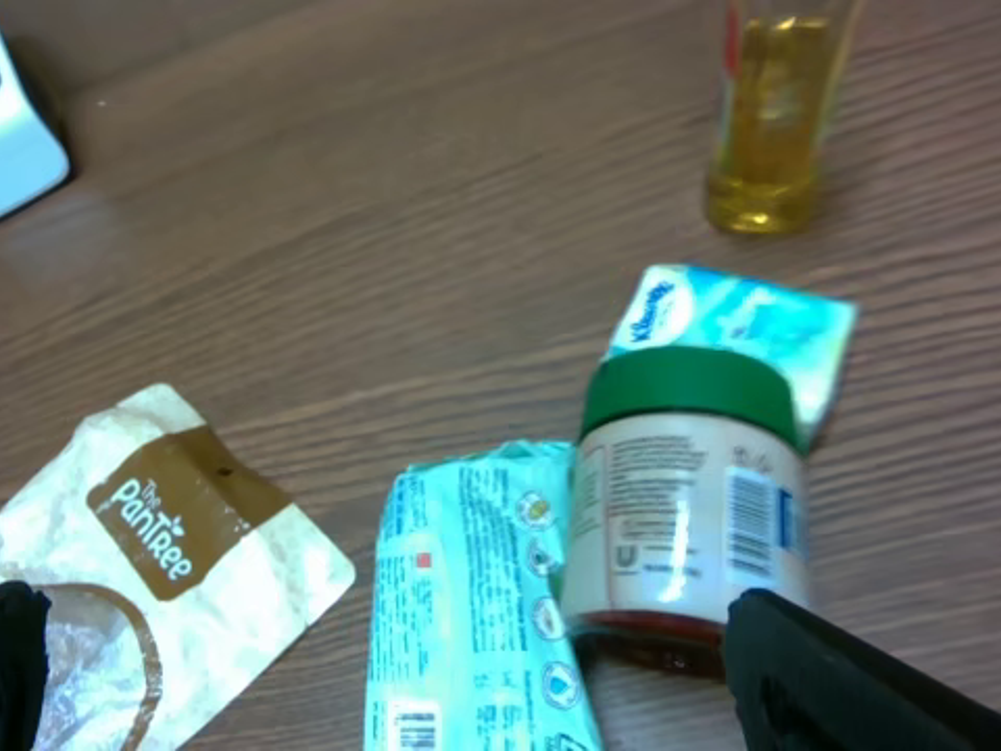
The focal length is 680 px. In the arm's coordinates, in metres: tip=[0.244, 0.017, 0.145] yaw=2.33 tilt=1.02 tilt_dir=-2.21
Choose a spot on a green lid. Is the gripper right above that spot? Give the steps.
Green lid: pixel (662, 378)
Going straight down, the gripper lands at: (519, 712)
Gap right in the image ≈ 0.054 m
Gap up in the image ≈ 0.084 m
Image right, in the arm's axes = (cos(yaw), sin(yaw)) = (cos(2.33), sin(2.33)) = (-0.688, 0.725)
Image up, in the arm's axes = (-sin(yaw), cos(yaw)) = (-0.725, -0.688)
Move = gap right * image right + gap up * image up = 0.054 * (-0.688, 0.725) + 0.084 * (-0.725, -0.688) = (-0.098, -0.019) m
Target = tip + move = (0.244, 0.017) + (-0.098, -0.019) = (0.146, -0.002) m
Distance to move = sqrt((-0.098)^2 + (-0.019)^2) = 0.100 m
Lined up (within 0.02 m)? 0.100 >= 0.02, so no
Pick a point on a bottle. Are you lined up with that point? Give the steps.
Bottle: pixel (787, 42)
Going straight down, the gripper lands at: (519, 712)
Gap right in the image ≈ 0.115 m
Gap up in the image ≈ 0.195 m
Image right, in the arm's axes = (cos(yaw), sin(yaw)) = (cos(2.33), sin(2.33)) = (-0.688, 0.725)
Image up, in the arm's axes = (-sin(yaw), cos(yaw)) = (-0.725, -0.688)
Move = gap right * image right + gap up * image up = 0.115 * (-0.688, 0.725) + 0.195 * (-0.725, -0.688) = (-0.220, -0.051) m
Target = tip + move = (0.244, 0.017) + (-0.220, -0.051) = (0.024, -0.034) m
Distance to move = sqrt((-0.220)^2 + (-0.051)^2) = 0.226 m
Lined up (within 0.02 m)? 0.226 >= 0.02, so no
